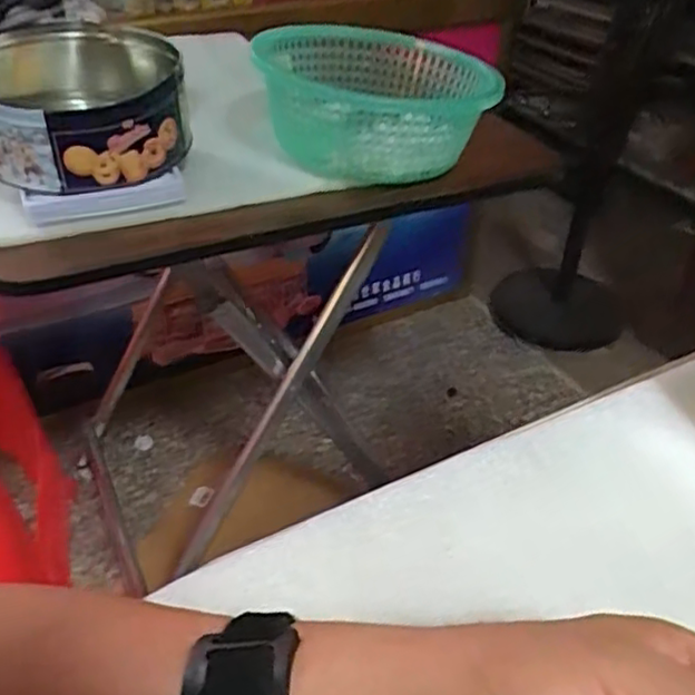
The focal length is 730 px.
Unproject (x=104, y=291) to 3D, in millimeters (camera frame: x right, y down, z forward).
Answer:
(-435, -101, 1309)

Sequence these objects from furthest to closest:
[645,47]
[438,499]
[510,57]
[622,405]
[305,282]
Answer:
1. [510,57]
2. [645,47]
3. [305,282]
4. [622,405]
5. [438,499]

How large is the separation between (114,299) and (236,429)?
0.34 meters

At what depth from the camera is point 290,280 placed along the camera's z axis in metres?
1.51

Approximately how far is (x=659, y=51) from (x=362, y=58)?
127.2 centimetres

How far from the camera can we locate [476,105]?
2.173 feet

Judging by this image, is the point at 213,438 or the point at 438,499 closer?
the point at 438,499

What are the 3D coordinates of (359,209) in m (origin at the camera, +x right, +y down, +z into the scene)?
(0.011, -0.126, 0.672)

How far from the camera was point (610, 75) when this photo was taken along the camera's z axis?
70.17 inches

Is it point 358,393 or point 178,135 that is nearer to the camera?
point 178,135

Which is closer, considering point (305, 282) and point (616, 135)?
point (305, 282)

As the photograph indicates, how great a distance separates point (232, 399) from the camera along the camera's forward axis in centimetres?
151.1

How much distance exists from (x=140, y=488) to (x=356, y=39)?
34.94 inches

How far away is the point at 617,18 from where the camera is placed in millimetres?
1653

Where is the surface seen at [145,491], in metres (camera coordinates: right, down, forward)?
(-0.367, 0.262, 1.327)

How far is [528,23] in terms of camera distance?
2077 mm

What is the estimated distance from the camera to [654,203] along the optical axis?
160.4 centimetres

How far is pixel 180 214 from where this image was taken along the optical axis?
65.5 centimetres

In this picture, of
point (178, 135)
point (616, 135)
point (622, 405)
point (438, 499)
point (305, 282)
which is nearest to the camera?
point (438, 499)

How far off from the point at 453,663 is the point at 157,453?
4.005ft

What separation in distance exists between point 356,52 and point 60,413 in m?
0.95

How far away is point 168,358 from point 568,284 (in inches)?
36.67

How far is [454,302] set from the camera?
69.35 inches
